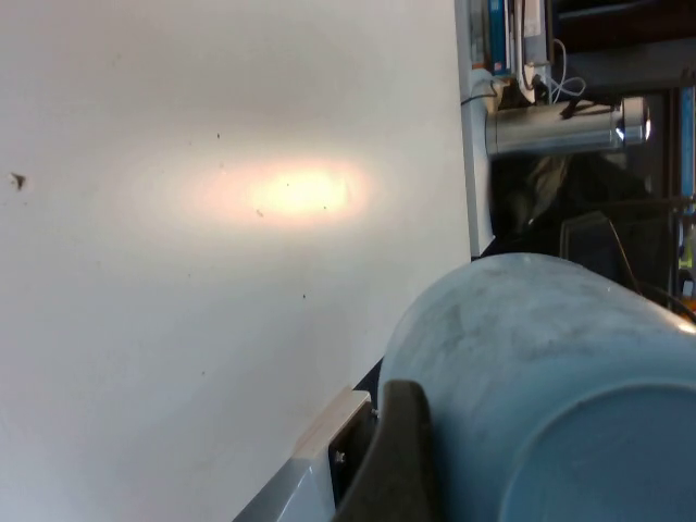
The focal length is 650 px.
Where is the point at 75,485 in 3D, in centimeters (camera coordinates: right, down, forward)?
(-11.6, 9.4, 28.7)

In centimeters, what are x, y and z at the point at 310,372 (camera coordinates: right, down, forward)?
(-2.4, 7.4, 47.6)

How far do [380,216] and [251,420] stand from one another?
0.271 meters

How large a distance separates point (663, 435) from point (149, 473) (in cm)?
28.5

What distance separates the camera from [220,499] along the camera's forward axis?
37.9cm

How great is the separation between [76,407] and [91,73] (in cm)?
15.2

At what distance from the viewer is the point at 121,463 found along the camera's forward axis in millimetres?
313

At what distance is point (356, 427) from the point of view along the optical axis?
47.3 cm

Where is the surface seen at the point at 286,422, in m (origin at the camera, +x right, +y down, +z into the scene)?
(-0.038, 0.103, 0.442)

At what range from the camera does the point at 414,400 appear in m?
0.103

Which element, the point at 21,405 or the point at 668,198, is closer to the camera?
the point at 21,405

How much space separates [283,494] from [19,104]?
10.28 inches

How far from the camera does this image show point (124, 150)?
322 mm

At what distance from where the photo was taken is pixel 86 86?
0.995 ft

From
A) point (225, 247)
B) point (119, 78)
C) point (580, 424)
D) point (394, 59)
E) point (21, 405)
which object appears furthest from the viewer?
point (394, 59)

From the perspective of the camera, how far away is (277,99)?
17.72 inches

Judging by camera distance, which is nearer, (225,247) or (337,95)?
(225,247)

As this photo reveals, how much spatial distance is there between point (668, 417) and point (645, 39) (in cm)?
228.1

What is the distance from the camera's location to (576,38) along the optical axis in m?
2.166

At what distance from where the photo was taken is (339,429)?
17.80 inches

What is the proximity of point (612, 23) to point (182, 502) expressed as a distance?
2183 millimetres

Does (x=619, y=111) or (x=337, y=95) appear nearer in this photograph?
(x=337, y=95)

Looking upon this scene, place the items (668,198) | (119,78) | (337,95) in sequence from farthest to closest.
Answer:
(668,198) > (337,95) > (119,78)
